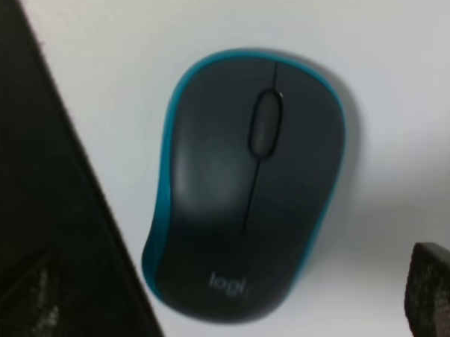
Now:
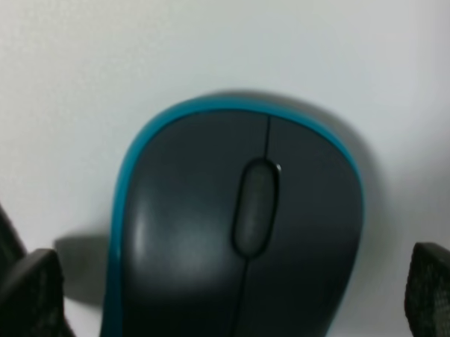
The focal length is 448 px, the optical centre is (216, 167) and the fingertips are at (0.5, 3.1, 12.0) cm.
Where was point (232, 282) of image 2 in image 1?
[247, 178]
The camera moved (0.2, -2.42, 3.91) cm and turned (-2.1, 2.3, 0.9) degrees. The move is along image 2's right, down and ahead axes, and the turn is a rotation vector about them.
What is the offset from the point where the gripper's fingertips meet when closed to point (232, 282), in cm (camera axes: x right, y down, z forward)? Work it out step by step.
Same point in image 1: (247, 178)
Lens distortion: small
Without the rotation = (247, 178) rotated by (2.1, -2.3, -0.9) degrees = (229, 161)
Parallax in y = 161 − 282 = -121 px
Pixels from centre = 161 − 167 = -6 px
Depth = (focal length × move down − pixels from centre × move ahead) ÷ parallax = (448 × (-2.42) − (-6) × 3.91) ÷ (-121) = (-1084.16 − (-23.46)) ÷ (-121) = -1060.7 ÷ (-121) = 8.8 cm
Right of the camera = (x − centre x) × depth ÷ focal length = (232 − 216) × 8.8 ÷ 448 = 0.3 cm
Down from the camera = (y − centre y) × depth ÷ focal length = (282 − 167) × 8.8 ÷ 448 = 2.3 cm
Offset = (right, down, depth) − fingertips = (0.3, 2.3, 8.8) − (0.5, 3.1, 12.0) = (-0.2, -0.8, -3.2) cm
Is that point where the fingertips would close? no
